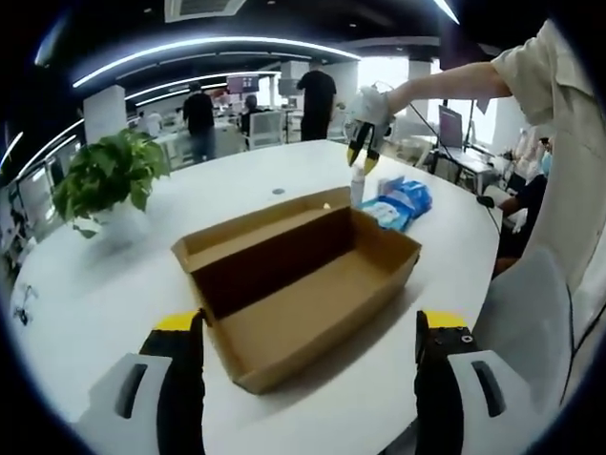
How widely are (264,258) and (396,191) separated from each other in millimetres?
411

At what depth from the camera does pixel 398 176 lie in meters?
0.562

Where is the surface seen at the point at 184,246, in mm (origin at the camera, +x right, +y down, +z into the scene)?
(-226, 37, 337)

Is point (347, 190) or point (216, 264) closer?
point (216, 264)

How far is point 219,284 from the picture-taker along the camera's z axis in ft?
0.843

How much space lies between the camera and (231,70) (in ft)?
15.070

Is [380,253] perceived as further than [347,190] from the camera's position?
No

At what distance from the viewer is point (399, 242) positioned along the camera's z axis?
292mm

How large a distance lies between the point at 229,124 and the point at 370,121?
9.559ft

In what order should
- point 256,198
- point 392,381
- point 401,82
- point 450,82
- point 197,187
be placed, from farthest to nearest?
1. point 401,82
2. point 197,187
3. point 256,198
4. point 450,82
5. point 392,381

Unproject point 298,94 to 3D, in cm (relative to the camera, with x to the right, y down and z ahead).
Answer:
(-11.5, -257.9, 332.1)

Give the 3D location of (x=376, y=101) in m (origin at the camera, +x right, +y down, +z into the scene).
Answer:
(0.135, -0.234, 0.304)

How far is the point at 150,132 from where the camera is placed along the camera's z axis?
3517mm

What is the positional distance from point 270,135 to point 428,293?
2.616 metres

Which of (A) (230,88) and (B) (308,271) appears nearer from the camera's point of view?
(B) (308,271)

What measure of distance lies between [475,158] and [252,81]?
331.0cm

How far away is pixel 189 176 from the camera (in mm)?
771

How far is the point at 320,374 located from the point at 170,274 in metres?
0.323

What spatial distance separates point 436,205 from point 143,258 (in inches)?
32.95

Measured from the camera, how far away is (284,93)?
121.84 inches

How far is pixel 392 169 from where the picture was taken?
0.816m

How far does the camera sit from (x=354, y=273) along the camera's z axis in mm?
339

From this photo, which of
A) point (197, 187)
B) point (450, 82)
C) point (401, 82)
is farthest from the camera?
point (401, 82)
